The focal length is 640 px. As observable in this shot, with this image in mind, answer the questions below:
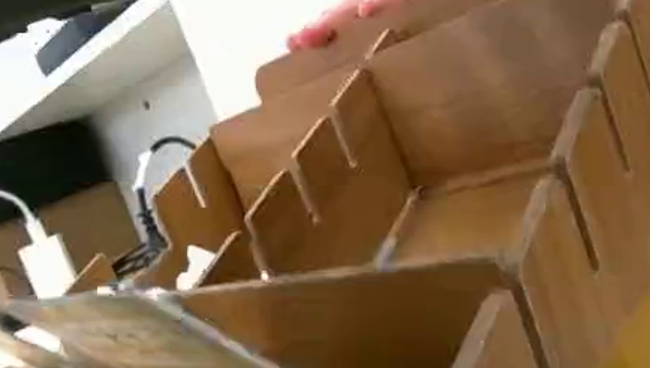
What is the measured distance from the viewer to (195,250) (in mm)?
249

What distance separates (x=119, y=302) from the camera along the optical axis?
0.301 ft

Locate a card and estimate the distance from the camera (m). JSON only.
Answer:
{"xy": [161, 344], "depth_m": 0.103}

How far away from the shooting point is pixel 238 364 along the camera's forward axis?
9.7 cm

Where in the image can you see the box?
(474,114)

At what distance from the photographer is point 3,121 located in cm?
88.0

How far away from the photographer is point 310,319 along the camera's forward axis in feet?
0.450

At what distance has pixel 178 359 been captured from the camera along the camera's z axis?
10.8cm
